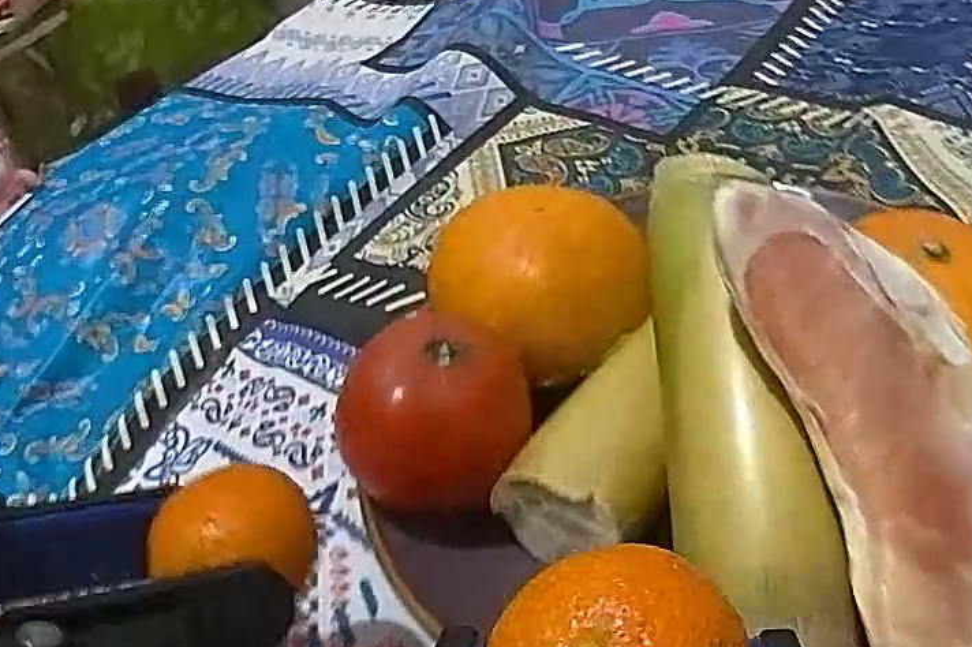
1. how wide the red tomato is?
4.4 cm, roughly.
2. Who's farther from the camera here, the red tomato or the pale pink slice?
The red tomato lies farther out.
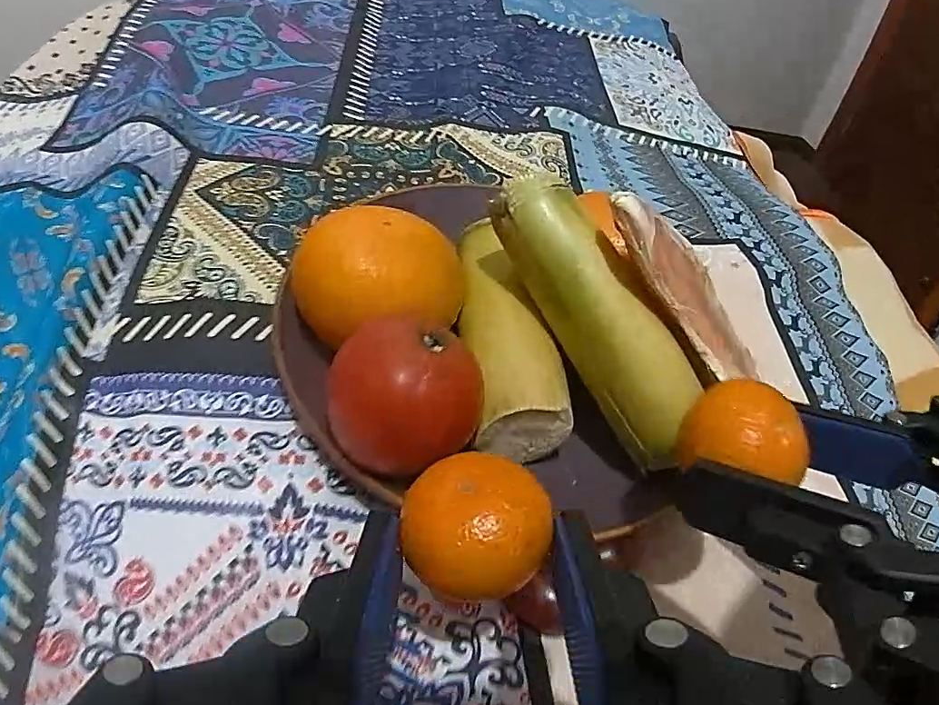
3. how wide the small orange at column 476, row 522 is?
3.1 cm, roughly.
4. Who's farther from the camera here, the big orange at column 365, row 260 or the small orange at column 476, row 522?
The big orange lies farther out.
